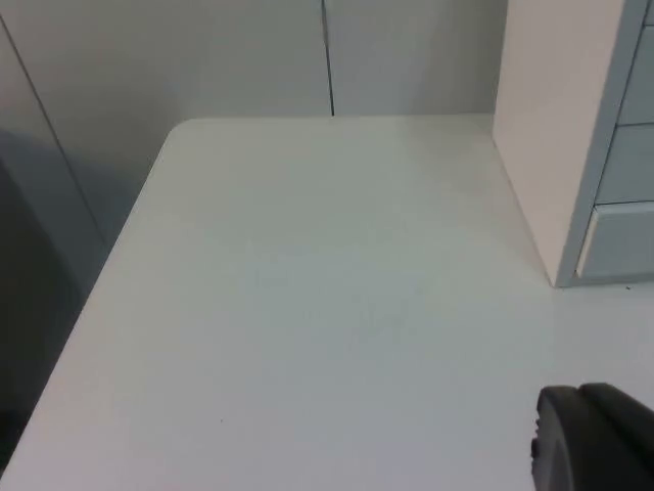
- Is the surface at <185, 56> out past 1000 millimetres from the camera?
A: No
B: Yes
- A
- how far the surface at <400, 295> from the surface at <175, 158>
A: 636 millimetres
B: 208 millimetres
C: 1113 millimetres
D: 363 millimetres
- D
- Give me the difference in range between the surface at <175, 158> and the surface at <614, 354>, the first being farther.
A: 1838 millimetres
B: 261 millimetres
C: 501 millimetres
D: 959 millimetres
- B
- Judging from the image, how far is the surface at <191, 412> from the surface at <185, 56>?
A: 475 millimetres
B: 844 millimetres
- A
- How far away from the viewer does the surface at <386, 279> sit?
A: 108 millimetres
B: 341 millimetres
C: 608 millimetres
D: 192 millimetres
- C
